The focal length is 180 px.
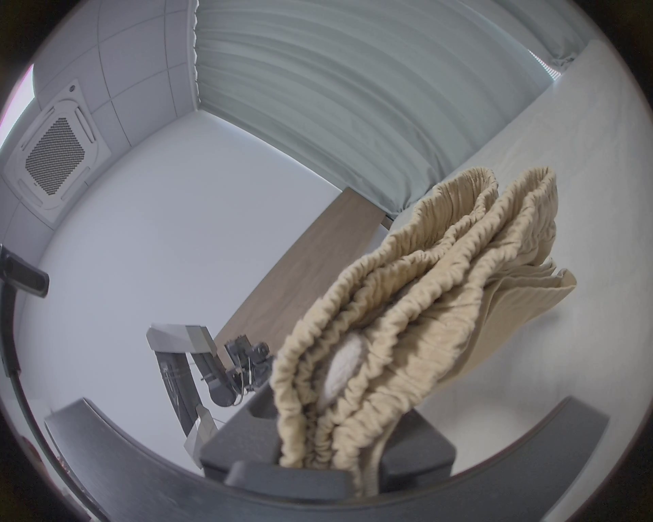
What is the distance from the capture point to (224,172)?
3.911ft

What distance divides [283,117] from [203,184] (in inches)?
31.92

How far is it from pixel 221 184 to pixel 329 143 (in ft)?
2.828

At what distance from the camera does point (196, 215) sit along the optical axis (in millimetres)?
1015

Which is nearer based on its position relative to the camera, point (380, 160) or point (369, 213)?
point (380, 160)

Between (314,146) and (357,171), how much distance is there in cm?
39.4

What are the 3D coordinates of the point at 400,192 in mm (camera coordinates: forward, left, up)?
(1174, -543, 505)

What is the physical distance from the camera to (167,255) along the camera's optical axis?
0.868m

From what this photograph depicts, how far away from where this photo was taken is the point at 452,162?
820 millimetres

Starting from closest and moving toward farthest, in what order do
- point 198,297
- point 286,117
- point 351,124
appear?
point 198,297 → point 351,124 → point 286,117

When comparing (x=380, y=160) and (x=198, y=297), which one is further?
(x=380, y=160)

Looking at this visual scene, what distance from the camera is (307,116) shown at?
3.460 ft

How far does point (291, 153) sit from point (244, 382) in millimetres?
1589

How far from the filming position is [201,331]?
31.8 centimetres

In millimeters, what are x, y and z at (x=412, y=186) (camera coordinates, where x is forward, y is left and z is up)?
(1097, -601, 523)

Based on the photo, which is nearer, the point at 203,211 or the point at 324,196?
the point at 203,211

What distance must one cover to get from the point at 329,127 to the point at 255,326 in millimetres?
1364

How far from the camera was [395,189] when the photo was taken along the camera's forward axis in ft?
3.890

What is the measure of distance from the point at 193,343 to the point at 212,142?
1781mm

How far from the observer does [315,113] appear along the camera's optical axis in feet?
3.342

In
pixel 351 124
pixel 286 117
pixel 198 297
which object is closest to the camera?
pixel 198 297

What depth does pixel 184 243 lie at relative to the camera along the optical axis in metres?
0.931

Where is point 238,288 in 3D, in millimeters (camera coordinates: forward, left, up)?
(946, 504, -151)
